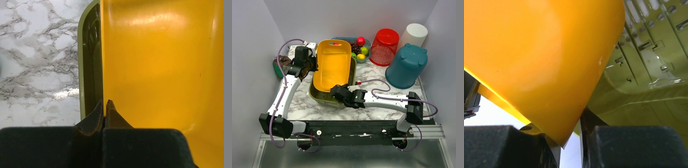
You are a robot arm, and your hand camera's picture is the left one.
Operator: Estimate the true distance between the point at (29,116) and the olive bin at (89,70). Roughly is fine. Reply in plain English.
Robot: Approximately 24 centimeters.
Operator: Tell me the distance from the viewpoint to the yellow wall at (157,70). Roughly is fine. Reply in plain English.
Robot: It's roughly 21 centimeters from the lens.
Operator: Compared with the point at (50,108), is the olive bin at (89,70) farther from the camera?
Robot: No
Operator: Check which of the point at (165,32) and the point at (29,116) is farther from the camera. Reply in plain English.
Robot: The point at (29,116) is further.
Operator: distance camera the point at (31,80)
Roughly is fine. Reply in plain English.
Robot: Around 37 centimeters.
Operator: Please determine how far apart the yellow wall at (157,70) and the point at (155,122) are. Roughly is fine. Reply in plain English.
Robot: Estimated: 9 centimeters.
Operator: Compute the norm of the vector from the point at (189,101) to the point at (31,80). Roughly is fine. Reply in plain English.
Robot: Close to 38 centimeters.
